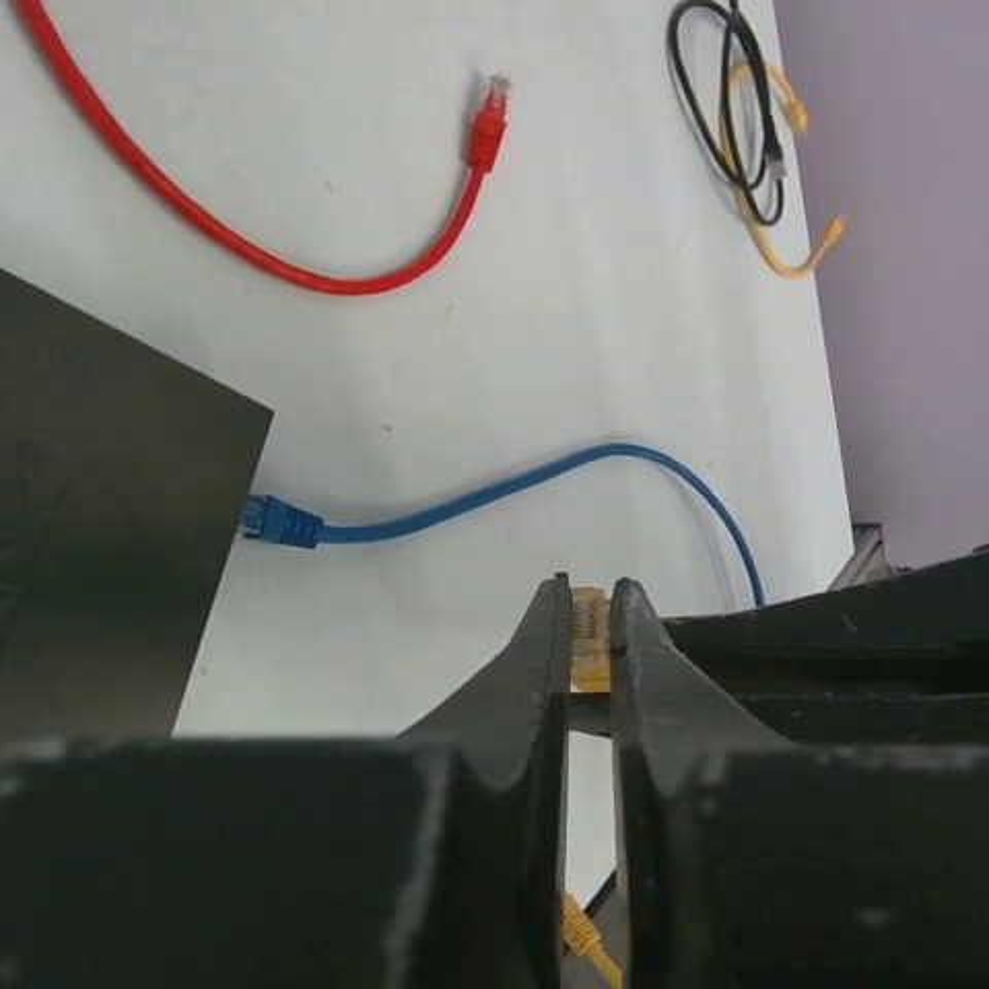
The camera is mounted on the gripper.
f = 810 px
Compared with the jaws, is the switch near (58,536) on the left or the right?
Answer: Left
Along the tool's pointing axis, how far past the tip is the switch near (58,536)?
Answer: ~29 mm
